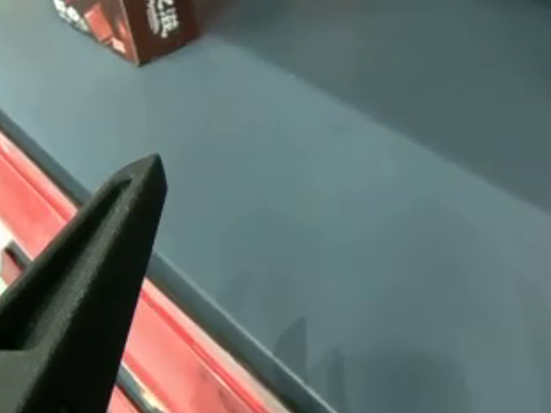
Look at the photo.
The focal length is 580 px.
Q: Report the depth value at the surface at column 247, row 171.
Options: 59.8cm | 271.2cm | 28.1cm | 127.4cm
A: 28.1cm
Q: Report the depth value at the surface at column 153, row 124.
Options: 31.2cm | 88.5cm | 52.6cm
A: 31.2cm
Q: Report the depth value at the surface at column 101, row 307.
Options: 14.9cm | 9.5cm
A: 9.5cm
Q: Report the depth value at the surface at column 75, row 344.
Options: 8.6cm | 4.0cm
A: 8.6cm
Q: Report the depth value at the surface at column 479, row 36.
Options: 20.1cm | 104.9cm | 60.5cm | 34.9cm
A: 34.9cm
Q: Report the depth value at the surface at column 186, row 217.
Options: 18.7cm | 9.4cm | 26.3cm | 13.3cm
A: 26.3cm
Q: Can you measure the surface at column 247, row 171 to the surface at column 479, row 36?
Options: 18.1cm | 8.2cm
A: 18.1cm
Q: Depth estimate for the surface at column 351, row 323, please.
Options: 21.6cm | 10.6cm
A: 21.6cm
